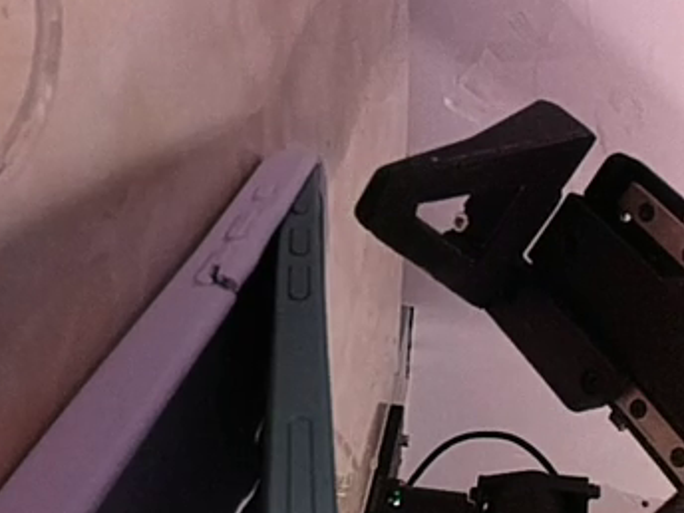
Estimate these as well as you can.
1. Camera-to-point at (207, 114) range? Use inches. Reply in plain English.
The point at (207, 114) appears at a camera distance of 4.8 in.
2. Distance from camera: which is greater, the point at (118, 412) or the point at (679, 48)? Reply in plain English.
In this photo, of the point at (118, 412) and the point at (679, 48), the more distant one is the point at (679, 48).
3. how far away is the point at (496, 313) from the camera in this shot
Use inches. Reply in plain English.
The point at (496, 313) is at a depth of 8.7 in.
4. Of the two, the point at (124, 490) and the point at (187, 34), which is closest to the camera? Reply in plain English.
Comparing the point at (124, 490) with the point at (187, 34), the nearer to the camera is the point at (124, 490).
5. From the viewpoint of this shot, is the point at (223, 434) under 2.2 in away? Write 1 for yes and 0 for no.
0
